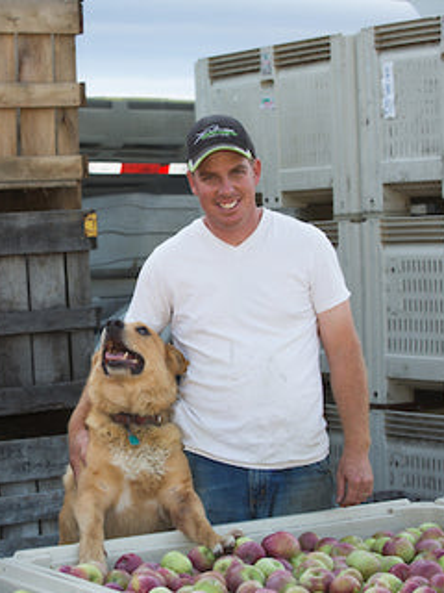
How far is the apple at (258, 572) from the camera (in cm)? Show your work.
Endpoints: (244, 579), (280, 565)
Real span ~ 10.3 cm
Span in pixels = sqrt((280 - 244)**2 + (579 - 565)**2) = 39 px
Focal length ~ 1130 px
Depth = focal length * real span / span in pixels = 1130 * 10.3 / 39 = 298.4 cm
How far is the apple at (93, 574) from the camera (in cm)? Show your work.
Endpoints: (84, 562), (102, 583)
Real span ~ 7.6 cm
Span in pixels = sqrt((102 - 84)**2 + (583 - 562)**2) = 28 px
Depth = focal length * real span / span in pixels = 1130 * 7.6 / 28 = 306.7 cm
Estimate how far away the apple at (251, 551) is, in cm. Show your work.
Endpoints: (233, 552), (266, 553)
Real span ~ 9.4 cm
Span in pixels = sqrt((266 - 233)**2 + (553 - 552)**2) = 33 px
Depth = focal length * real span / span in pixels = 1130 * 9.4 / 33 = 321.9 cm
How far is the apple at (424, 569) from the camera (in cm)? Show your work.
Endpoints: (409, 570), (443, 573)
Real span ~ 9.1 cm
Span in pixels = sqrt((443 - 409)**2 + (573 - 570)**2) = 34 px
Depth = focal length * real span / span in pixels = 1130 * 9.1 / 34 = 302.4 cm
